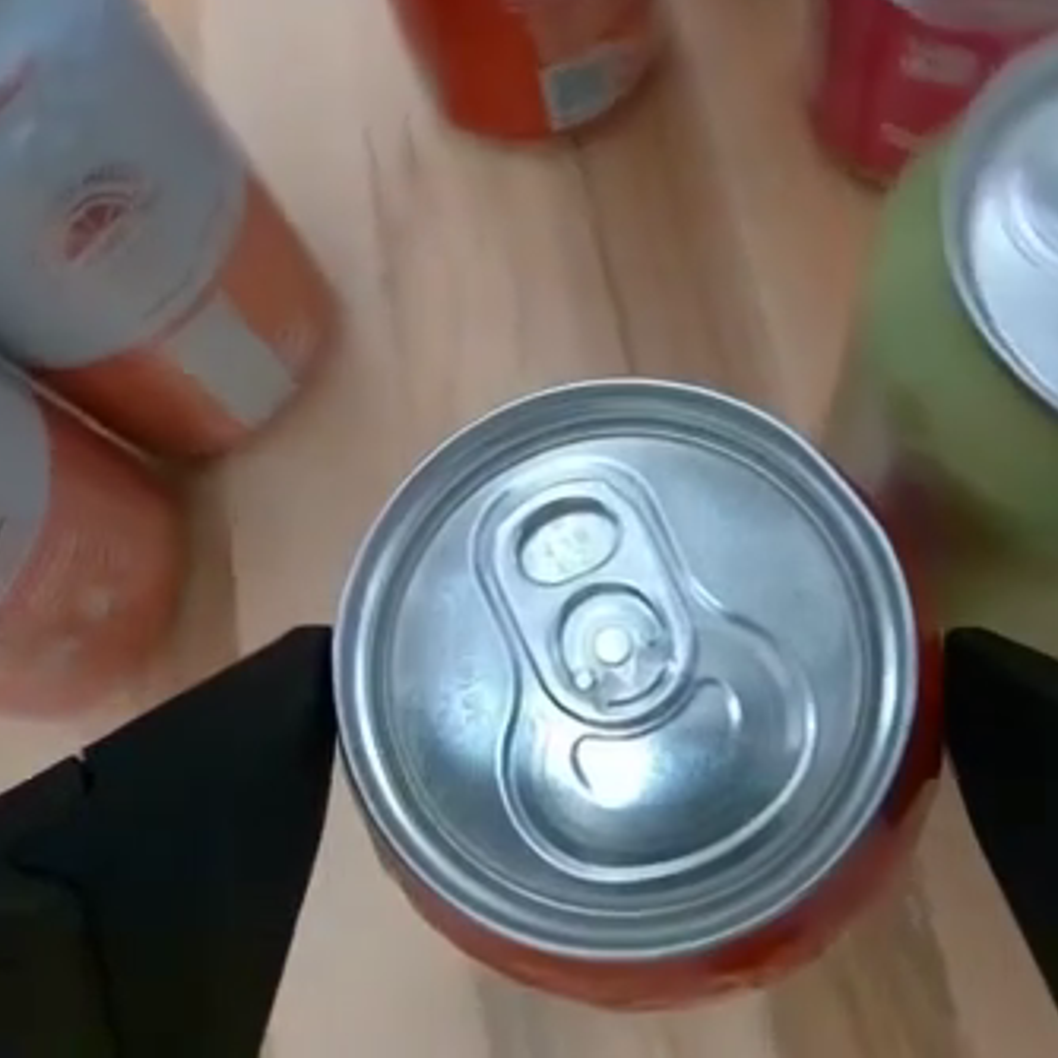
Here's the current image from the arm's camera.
Operator: Planning a pinch grasp on the silver-topped can at x=641, y=660: how wide is it in inches?
Robot: Somewhere near 2.1 in.
Operator: Please tell me the depth of the silver-topped can at x=641, y=660 as seen from the camera. I need it in inches.
Robot: 3.7 in from the camera.
